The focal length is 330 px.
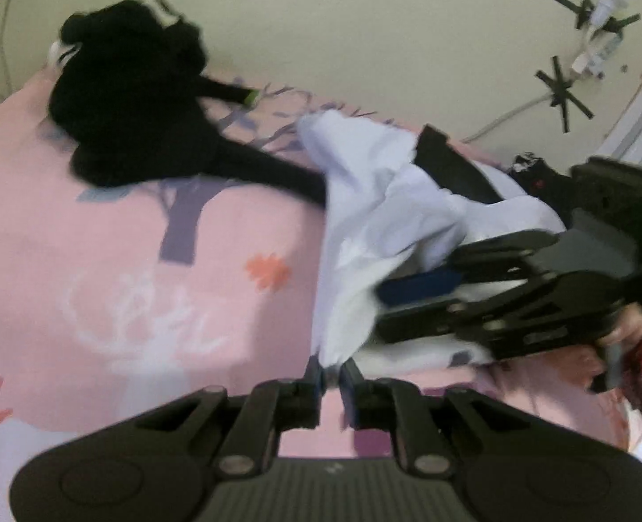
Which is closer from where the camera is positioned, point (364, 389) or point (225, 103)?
point (364, 389)

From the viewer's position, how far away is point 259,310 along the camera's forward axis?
0.617 ft

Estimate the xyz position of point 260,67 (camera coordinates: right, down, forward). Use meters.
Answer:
(-0.091, -0.291, 0.435)

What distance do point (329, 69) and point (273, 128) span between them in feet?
0.616

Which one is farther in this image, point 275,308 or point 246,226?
point 246,226

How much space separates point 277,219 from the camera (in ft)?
0.811

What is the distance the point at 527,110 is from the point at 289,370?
2.165 feet

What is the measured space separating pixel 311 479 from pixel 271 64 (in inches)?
20.21

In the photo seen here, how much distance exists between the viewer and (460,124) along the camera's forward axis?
1.797ft

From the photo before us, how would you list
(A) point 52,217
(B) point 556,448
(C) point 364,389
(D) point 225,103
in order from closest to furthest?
(B) point 556,448 → (C) point 364,389 → (A) point 52,217 → (D) point 225,103

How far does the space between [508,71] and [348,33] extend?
0.297 m

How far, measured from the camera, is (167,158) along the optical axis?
0.726 feet

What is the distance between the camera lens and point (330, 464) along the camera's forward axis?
0.189ft

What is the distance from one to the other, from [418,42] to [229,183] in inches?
15.65

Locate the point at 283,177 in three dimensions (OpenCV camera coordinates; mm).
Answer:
(-31, -69, 270)

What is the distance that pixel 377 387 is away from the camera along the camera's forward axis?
3.93 inches

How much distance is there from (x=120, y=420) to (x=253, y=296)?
0.103 metres

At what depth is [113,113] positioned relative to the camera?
0.199 metres

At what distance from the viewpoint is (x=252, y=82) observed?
1.445 ft

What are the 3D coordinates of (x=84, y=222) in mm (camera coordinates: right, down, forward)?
(-156, -29, 180)

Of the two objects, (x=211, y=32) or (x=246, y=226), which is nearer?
(x=246, y=226)

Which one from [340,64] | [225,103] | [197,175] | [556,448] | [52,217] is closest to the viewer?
[556,448]

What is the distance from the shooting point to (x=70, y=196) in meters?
0.188
